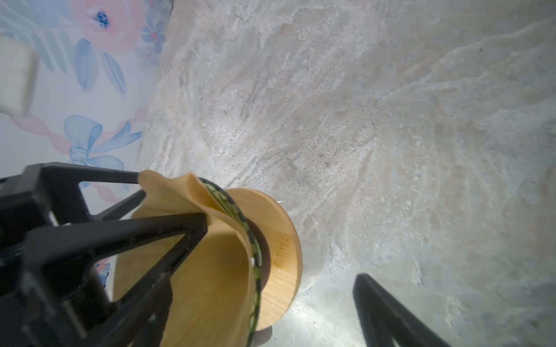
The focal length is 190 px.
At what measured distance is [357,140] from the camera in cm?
23.1

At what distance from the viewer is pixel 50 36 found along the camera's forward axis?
1.091 feet

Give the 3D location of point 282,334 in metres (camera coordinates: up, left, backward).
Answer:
(-0.197, -0.025, -0.253)

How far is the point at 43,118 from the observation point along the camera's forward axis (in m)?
0.35

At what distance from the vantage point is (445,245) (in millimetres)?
188

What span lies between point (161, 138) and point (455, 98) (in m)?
0.45

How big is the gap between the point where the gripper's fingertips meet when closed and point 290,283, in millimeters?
46

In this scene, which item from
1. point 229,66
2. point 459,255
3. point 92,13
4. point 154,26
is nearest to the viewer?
point 459,255

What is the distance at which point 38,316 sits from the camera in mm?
69

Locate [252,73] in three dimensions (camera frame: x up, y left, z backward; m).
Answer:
(0.148, 0.017, -0.307)

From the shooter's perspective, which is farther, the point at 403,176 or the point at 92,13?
the point at 92,13

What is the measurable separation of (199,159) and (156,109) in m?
0.17

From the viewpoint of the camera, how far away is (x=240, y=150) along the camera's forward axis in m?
0.31

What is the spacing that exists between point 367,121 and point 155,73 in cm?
50.4

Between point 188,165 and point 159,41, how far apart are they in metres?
0.34

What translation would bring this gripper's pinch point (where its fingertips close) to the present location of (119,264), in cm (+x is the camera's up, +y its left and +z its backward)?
(-0.1, 8.6, -2.3)

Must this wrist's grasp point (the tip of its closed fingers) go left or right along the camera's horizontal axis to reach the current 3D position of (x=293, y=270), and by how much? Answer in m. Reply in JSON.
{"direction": "right", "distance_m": 0.022}

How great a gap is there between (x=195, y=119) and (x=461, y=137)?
0.36 m

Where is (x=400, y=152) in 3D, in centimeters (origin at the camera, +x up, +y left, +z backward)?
(2.1, -14.9, -21.0)

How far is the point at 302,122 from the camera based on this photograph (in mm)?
264

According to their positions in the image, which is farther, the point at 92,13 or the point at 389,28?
the point at 92,13

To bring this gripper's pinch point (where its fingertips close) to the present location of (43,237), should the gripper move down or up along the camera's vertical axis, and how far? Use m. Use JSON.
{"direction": "up", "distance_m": 0.028}

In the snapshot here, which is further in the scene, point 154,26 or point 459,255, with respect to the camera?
point 154,26

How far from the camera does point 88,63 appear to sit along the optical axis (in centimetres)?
38.2

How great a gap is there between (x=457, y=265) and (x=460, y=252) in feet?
0.04

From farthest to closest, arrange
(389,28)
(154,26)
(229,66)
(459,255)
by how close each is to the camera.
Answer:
(154,26) > (229,66) > (389,28) > (459,255)

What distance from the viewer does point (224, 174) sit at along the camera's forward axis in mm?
316
